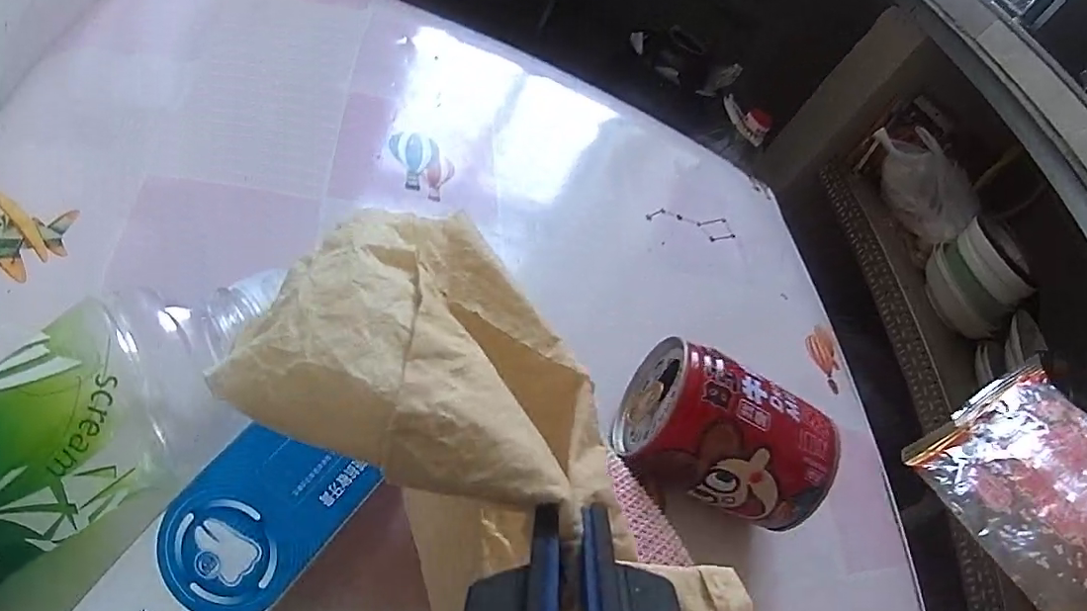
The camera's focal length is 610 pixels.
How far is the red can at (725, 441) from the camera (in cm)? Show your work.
Real size ~ 5.9 cm
Edge pixels: (696, 497), (760, 377)
Size in pixels = sqrt((760 - 696)**2 + (497 - 377)**2) = 136 px
Depth = focal length * real size / size in pixels = 610 * 5.9 / 136 = 26.5 cm
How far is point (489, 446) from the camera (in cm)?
11.5
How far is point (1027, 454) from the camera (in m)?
0.21
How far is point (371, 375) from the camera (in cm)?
11.5
